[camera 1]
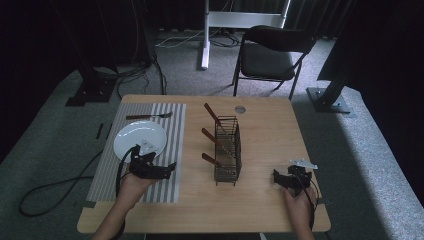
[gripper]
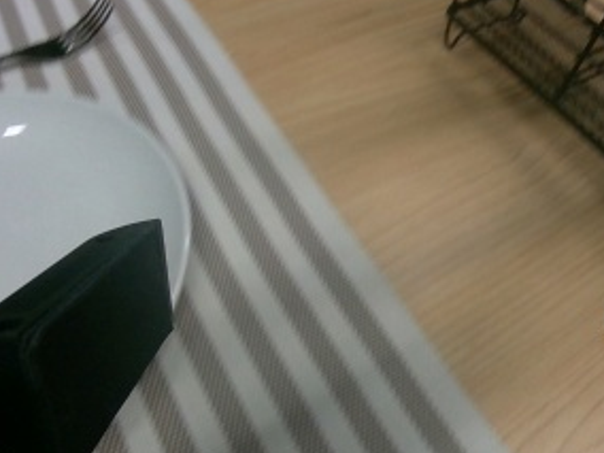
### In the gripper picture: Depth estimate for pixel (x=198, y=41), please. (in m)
about 0.314 metres

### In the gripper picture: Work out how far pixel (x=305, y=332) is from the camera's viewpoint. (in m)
about 0.209 metres

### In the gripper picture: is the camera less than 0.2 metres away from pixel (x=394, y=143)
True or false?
false

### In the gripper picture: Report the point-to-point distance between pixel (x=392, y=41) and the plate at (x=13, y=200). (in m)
about 0.245 metres

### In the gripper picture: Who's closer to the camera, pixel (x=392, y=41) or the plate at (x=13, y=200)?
the plate at (x=13, y=200)

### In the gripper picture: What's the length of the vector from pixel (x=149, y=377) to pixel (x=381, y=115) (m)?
about 0.187 metres

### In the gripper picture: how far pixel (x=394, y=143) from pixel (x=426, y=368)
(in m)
about 0.129 metres

